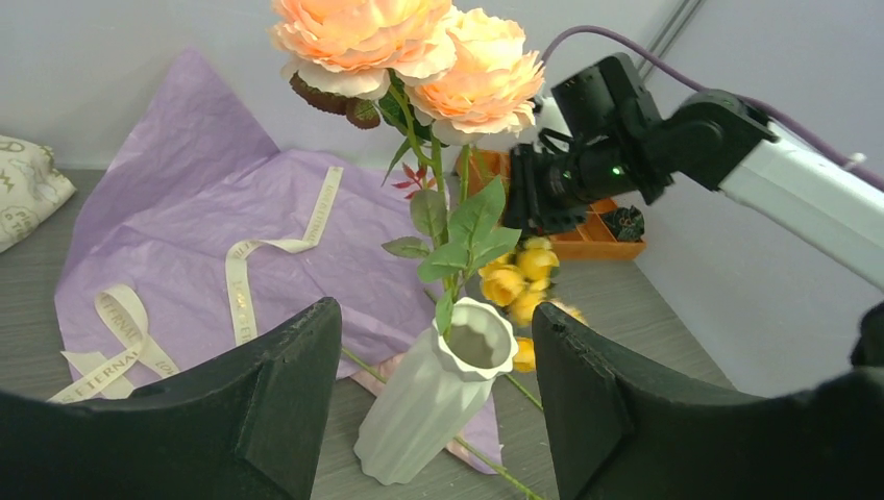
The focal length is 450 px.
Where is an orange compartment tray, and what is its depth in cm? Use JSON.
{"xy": [587, 244], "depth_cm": 84.9}
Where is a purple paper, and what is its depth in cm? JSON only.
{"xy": [200, 190], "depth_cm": 60.4}
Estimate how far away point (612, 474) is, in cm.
7.9
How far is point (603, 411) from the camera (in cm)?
8.3
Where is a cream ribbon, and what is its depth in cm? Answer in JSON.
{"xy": [290, 245], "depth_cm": 62.7}
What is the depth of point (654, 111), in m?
0.383
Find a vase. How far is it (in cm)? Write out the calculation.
Position in the image: (437, 391)
Edge pixels: (398, 366), (467, 421)
Size in pixels = sqrt((467 - 398)^2 + (421 - 366)^2) = 88 px
Physical size: about 7.1 cm
Depth = focal length * physical size / size in pixels = 450 * 7.1 / 88 = 36.3 cm
